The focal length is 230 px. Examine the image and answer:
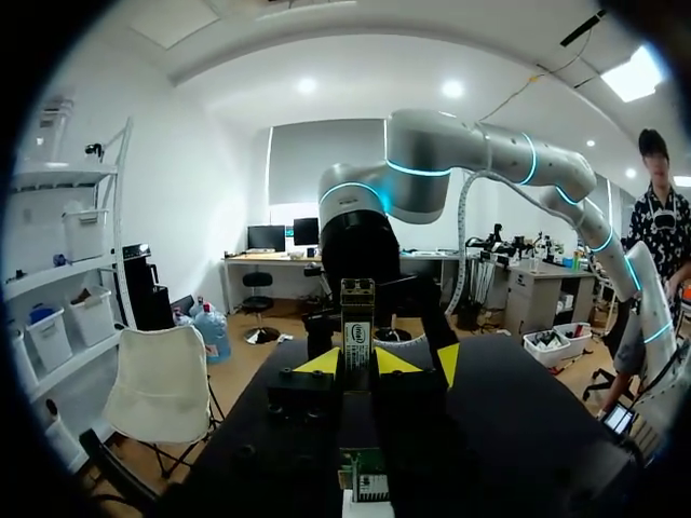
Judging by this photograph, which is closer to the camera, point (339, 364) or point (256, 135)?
point (339, 364)

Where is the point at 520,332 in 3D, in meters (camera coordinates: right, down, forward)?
(1.413, 0.590, 1.507)

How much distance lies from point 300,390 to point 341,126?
10.798ft

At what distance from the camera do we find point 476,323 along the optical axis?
215.7cm

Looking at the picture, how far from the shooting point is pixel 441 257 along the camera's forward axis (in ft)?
7.795

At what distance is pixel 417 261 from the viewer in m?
2.705

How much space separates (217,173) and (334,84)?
169.6cm

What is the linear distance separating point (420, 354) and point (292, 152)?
3.143m

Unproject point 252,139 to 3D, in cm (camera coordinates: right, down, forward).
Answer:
(-159.5, -191.2, 285.0)

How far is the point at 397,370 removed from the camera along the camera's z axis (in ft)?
0.293

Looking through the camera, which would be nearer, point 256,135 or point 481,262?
point 481,262

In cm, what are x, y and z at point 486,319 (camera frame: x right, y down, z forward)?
(143.5, 61.5, 215.6)

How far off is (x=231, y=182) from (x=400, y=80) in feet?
7.815

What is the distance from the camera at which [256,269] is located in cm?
293.5

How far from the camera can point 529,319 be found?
1.451 metres

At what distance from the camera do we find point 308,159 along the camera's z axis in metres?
2.861

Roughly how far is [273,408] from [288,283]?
124.19 inches

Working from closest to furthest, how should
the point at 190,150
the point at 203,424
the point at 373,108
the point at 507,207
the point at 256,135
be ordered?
1. the point at 203,424
2. the point at 190,150
3. the point at 373,108
4. the point at 507,207
5. the point at 256,135

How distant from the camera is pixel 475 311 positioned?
84.52 inches

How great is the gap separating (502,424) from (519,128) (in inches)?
133.18

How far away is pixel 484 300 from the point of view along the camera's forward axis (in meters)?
2.210

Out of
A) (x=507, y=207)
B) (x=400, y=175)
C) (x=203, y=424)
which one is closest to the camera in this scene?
(x=400, y=175)

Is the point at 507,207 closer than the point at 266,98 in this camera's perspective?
No
